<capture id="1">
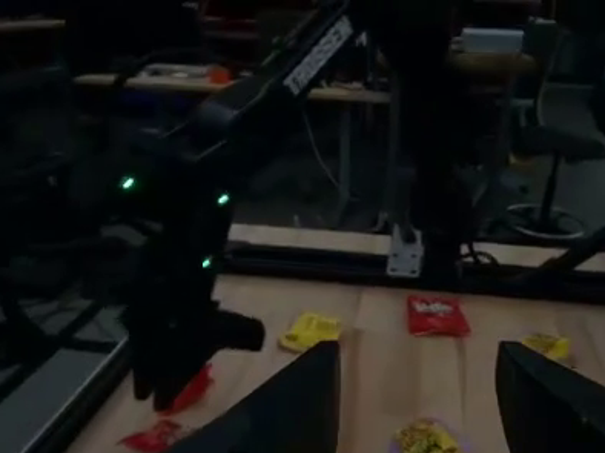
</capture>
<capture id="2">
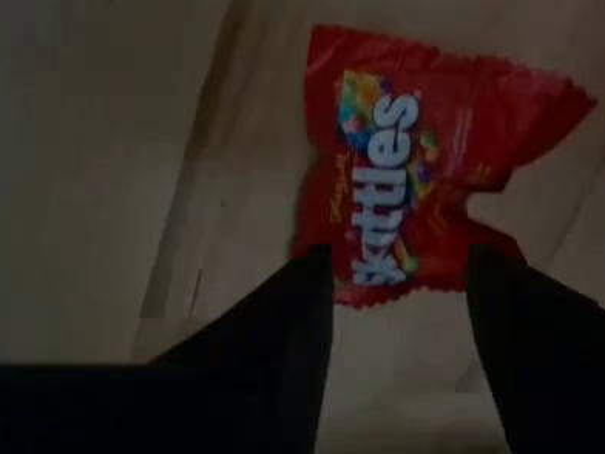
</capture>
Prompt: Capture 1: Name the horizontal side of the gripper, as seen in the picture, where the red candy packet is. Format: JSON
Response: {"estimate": "left"}

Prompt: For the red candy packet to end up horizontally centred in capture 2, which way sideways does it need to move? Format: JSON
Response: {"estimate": "left"}

